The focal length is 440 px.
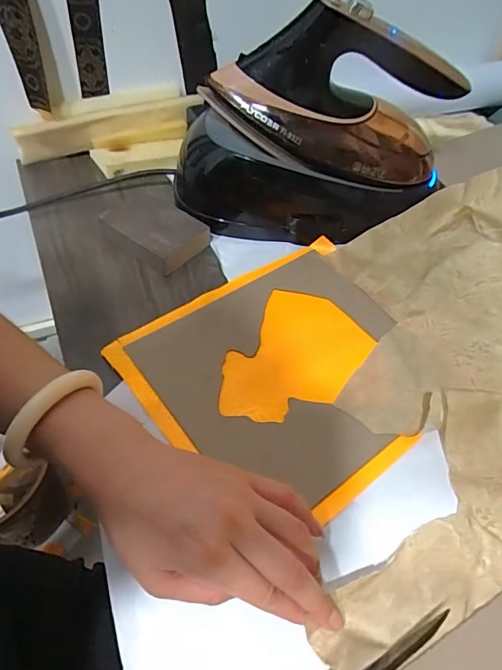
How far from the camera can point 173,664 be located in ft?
0.85

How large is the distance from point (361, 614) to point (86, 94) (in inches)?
23.20

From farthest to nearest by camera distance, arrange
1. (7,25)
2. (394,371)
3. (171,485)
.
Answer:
(7,25) > (394,371) > (171,485)

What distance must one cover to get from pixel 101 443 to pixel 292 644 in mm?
172

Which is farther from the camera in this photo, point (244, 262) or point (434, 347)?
point (244, 262)

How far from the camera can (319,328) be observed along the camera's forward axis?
1.396 feet

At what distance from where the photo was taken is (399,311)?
0.44 m

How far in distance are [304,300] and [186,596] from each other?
0.930 feet

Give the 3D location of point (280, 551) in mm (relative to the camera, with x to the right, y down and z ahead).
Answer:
(17, 122, 248)

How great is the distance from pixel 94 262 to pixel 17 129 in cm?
20.5

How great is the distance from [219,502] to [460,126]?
25.55 inches

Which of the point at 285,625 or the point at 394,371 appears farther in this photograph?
the point at 394,371

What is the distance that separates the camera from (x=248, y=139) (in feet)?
1.43

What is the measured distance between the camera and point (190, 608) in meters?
0.28

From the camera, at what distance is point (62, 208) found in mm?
515

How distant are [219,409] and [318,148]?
28.0cm

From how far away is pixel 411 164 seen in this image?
0.48 m

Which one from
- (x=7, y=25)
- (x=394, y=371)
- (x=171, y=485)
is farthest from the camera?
(x=7, y=25)

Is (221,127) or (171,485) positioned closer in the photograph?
(171,485)

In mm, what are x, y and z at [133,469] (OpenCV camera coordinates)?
(-72, 82, 270)

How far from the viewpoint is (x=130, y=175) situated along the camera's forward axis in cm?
52.2

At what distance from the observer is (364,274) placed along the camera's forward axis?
1.557ft

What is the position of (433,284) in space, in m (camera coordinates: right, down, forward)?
(0.181, -0.050, 0.444)
